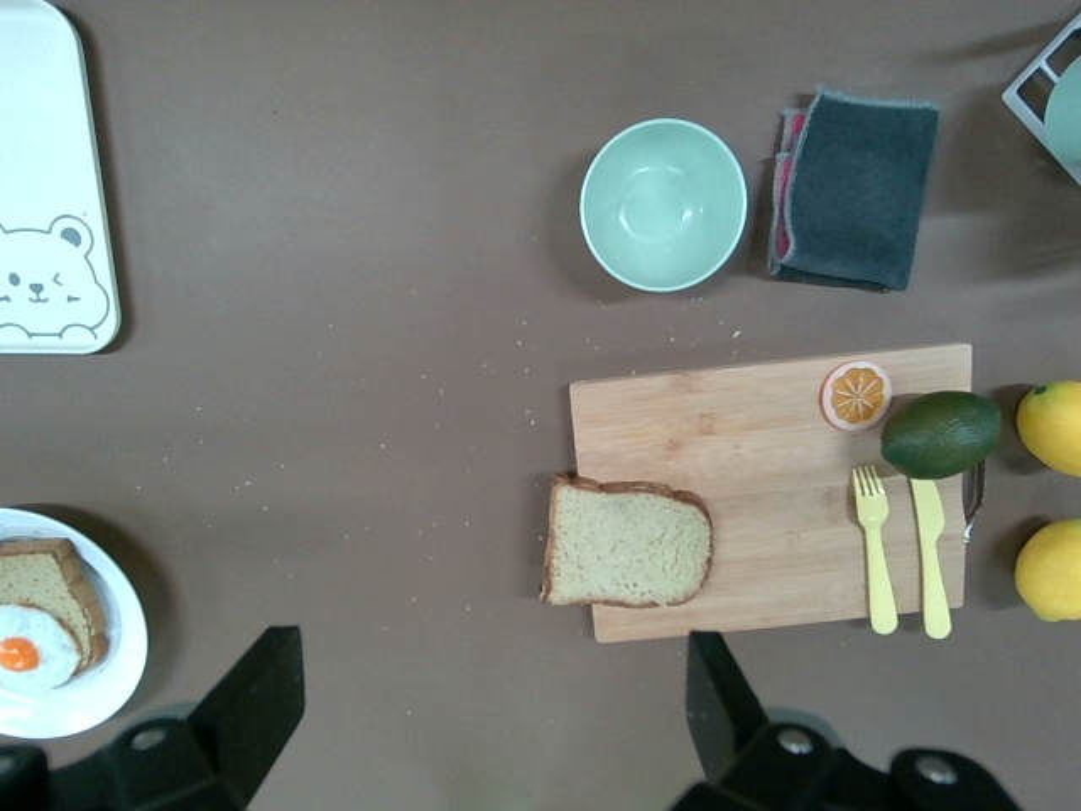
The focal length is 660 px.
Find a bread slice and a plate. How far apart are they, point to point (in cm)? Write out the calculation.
Bread slice: pixel (629, 541), depth ≈ 55.4 cm
Plate: pixel (73, 708), depth ≈ 60.4 cm
Offset across the image ≈ 53.8 cm
Depth offset = 60.4 − 55.4 = 5.0 cm
Total distance = √(offset across the image² + depth offset²) = √(53.8² + 5.0²) = 54.0 cm
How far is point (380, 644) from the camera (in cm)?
61.4
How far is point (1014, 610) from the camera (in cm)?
59.5
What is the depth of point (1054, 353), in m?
0.54
